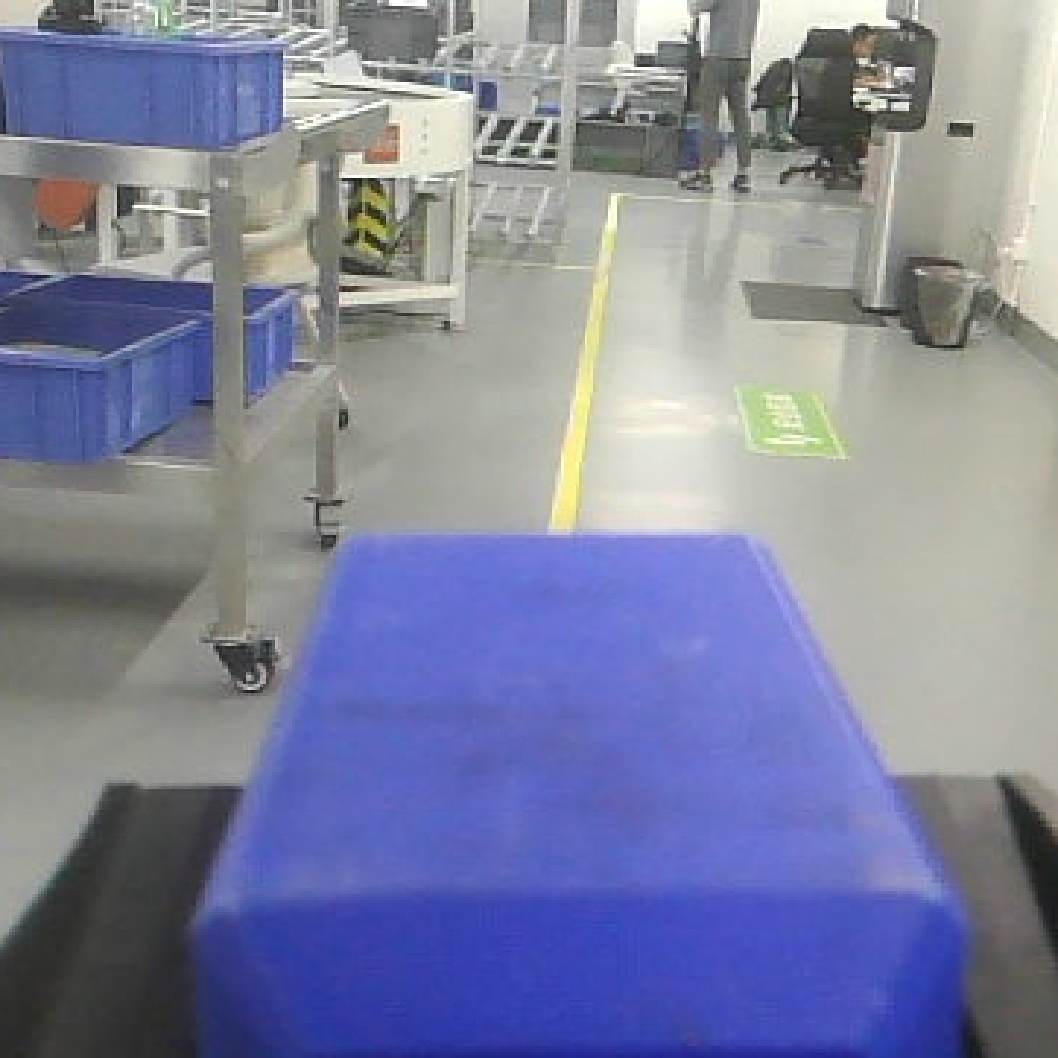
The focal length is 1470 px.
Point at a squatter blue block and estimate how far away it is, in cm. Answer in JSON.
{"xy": [585, 887], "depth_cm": 7.5}
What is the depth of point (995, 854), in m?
0.097
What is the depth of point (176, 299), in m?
2.699
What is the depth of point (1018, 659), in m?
2.563
